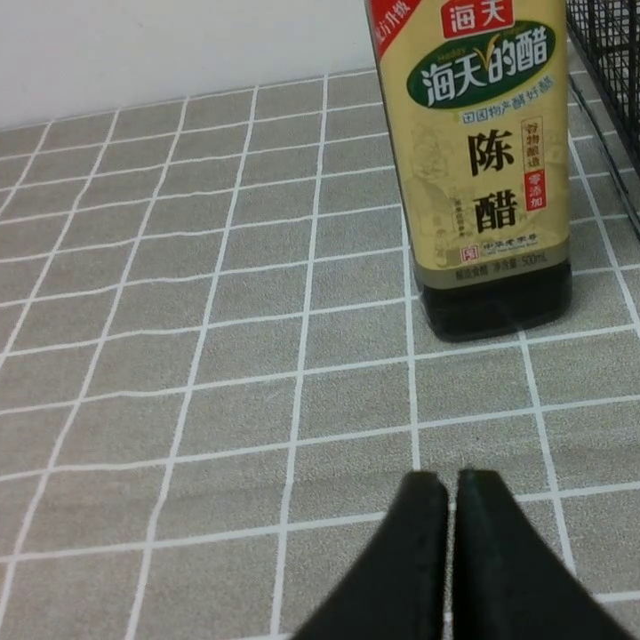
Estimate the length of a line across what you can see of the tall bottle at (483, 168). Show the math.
Real size ≈ 6.2 cm
Endpoints: (396, 171), (568, 166)
Size in pixels = √((568 − 396)² + (171 − 166)²) = 172 px
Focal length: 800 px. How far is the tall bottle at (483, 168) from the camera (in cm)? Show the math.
Distance from the camera = focal length × real size ÷ size in pixels = 800 × 6.2 ÷ 172 = 28.8 cm
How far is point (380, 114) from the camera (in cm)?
51.6
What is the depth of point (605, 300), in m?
0.357
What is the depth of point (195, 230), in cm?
44.5
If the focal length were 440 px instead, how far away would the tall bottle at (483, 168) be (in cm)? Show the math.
Distance from the camera = focal length × real size ÷ size in pixels = 440 × 6.2 ÷ 172 = 15.9 cm
